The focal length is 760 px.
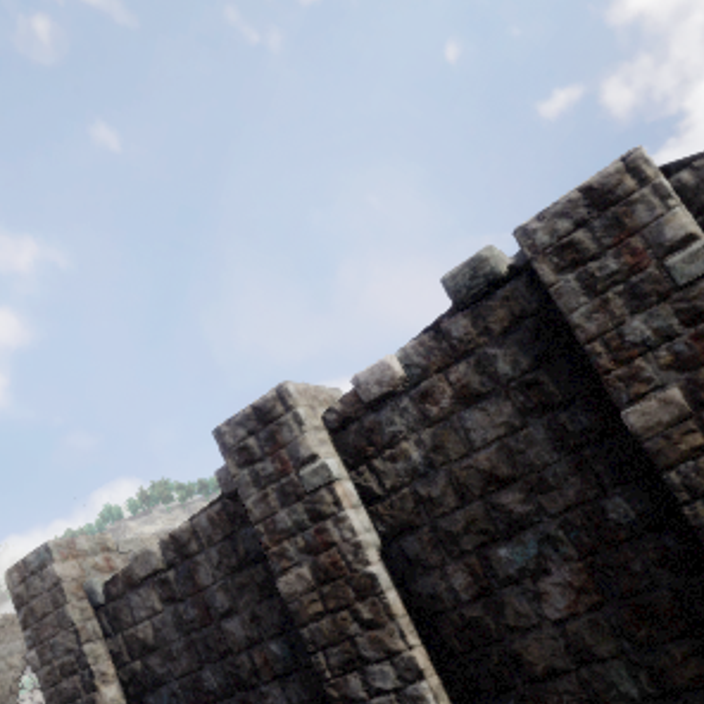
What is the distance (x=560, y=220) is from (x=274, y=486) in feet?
13.8

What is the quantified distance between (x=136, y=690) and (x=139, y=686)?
0.31 feet

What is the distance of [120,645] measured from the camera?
10483 mm

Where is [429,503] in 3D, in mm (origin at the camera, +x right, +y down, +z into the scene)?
(820, 1698, 8312)

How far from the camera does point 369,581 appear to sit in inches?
319

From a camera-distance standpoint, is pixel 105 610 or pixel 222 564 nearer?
pixel 222 564

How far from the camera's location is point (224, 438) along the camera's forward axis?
30.5 ft

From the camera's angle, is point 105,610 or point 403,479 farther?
point 105,610

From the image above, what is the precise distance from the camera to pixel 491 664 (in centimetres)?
776

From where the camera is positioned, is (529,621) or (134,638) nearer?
(529,621)

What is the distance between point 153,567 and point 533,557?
17.6 ft

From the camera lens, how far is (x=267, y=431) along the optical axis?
8993mm

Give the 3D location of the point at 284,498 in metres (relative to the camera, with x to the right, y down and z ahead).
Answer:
(-0.82, 1.76, 8.78)

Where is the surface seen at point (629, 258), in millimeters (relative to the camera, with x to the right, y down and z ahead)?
(2437, -777, 7248)

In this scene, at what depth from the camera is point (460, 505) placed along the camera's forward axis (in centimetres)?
814

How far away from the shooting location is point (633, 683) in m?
7.10

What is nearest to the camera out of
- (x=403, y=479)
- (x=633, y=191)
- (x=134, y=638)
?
(x=633, y=191)

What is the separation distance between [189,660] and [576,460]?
229 inches

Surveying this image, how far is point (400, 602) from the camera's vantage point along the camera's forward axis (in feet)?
26.6

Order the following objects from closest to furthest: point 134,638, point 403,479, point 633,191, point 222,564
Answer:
point 633,191 < point 403,479 < point 222,564 < point 134,638

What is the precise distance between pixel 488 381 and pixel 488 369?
12 cm

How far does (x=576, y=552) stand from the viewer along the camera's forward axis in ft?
24.6

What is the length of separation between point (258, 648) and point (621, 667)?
4.35 meters
